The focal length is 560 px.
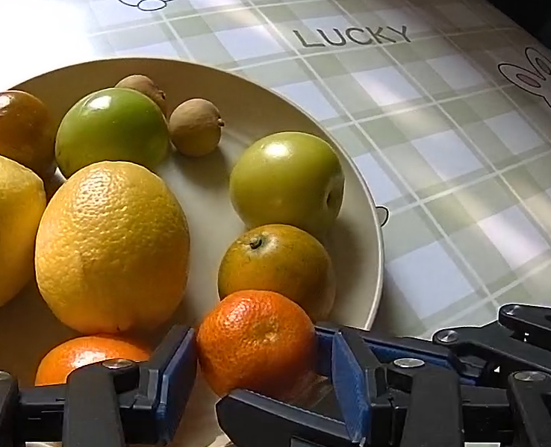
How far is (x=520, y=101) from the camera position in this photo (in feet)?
1.17

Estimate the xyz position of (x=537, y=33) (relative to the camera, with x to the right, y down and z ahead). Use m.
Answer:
(0.270, -0.193, 0.505)

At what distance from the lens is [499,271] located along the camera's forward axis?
262 millimetres

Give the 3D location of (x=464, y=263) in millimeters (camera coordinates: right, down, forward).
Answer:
(91, 19, 261)

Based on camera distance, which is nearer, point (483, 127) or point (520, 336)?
point (520, 336)

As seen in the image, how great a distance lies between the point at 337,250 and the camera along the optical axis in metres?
0.23

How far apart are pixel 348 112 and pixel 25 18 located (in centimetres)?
21.3

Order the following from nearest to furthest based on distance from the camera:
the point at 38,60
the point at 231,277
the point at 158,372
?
the point at 158,372
the point at 231,277
the point at 38,60

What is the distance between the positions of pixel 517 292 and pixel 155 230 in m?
0.18

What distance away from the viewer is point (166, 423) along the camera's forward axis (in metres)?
0.10

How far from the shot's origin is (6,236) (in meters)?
0.17

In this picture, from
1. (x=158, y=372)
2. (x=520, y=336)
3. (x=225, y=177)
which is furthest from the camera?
(x=225, y=177)

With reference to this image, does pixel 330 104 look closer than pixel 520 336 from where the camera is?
No

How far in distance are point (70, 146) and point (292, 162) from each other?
87 mm

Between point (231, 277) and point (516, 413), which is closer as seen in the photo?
point (516, 413)

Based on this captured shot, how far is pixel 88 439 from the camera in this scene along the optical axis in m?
0.08

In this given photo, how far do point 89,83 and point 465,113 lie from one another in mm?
224

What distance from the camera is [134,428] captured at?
3.92 inches

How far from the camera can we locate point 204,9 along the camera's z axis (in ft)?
1.15

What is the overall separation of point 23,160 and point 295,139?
0.363ft

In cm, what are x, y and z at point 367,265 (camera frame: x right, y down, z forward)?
(3.7, 1.7, 22.0)

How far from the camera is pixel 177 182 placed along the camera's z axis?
25.2 centimetres

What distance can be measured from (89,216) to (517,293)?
201 millimetres
